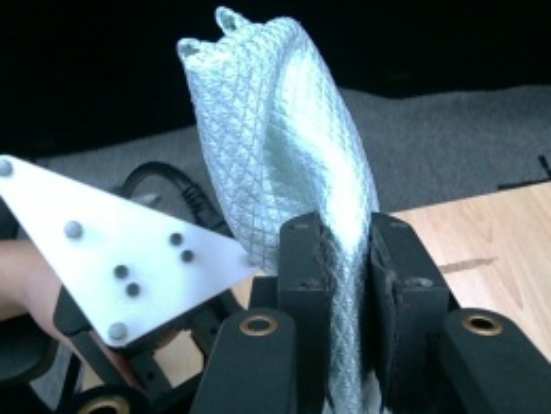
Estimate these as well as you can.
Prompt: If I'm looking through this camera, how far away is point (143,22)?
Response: 42in

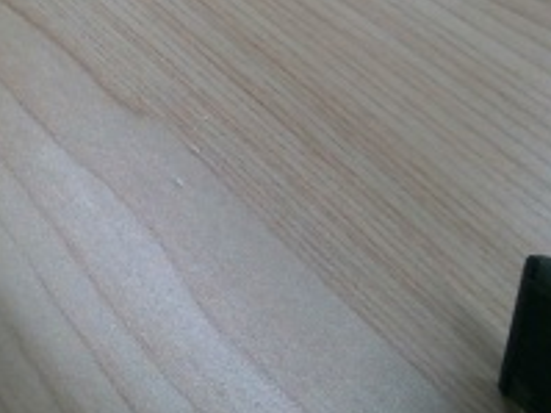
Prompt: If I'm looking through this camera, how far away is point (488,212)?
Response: 5in

